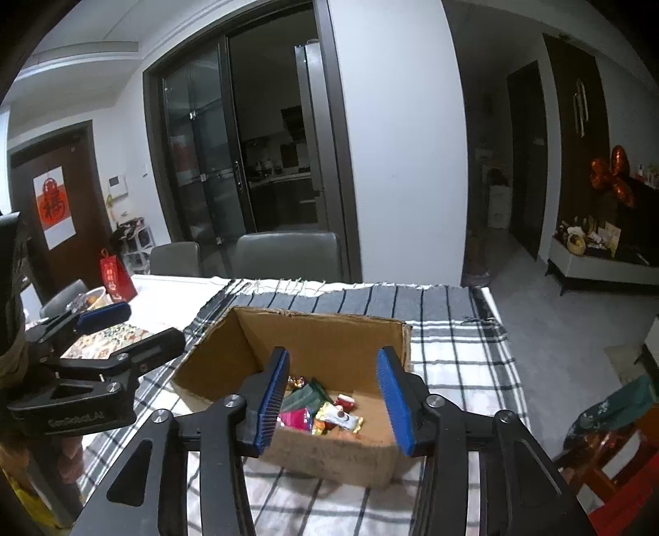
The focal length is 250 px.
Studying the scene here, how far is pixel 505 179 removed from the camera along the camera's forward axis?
255.5 centimetres

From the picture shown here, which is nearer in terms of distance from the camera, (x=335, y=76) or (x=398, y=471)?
(x=398, y=471)

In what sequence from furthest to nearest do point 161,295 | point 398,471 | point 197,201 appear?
1. point 197,201
2. point 161,295
3. point 398,471

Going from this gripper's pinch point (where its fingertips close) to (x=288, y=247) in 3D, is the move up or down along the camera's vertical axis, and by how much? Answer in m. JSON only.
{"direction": "up", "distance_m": 0.145}

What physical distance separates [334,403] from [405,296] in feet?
1.06

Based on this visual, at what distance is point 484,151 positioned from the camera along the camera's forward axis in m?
2.67

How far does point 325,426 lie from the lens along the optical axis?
29.3 cm

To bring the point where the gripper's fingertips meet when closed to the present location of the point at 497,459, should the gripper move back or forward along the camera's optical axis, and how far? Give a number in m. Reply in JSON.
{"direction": "back", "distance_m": 0.076}

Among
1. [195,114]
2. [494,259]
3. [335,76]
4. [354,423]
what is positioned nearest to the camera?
[354,423]

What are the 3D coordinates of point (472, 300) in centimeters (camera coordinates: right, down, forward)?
(31.4, 3.7, 51.4)

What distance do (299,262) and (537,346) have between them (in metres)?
1.47

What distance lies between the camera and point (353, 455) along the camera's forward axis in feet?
0.54

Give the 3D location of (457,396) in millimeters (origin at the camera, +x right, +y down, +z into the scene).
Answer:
(185, 167, 319)

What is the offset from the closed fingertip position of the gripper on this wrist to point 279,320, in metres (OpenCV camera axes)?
(-0.068, 0.008, 0.181)

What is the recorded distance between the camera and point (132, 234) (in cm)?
164.4

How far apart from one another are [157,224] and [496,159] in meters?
3.92

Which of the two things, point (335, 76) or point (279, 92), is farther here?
point (279, 92)

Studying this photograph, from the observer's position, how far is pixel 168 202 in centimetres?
167.5

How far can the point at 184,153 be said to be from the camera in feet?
4.91

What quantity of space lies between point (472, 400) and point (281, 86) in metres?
3.95

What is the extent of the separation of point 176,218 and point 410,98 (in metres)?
1.91

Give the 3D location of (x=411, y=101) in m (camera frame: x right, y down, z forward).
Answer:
(0.370, -0.868, 0.940)

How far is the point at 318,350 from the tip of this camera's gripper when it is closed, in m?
0.20

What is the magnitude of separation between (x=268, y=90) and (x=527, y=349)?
414.3 cm

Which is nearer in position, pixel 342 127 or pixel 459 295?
pixel 459 295

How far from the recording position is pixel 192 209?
174.0cm

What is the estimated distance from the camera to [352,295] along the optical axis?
600mm
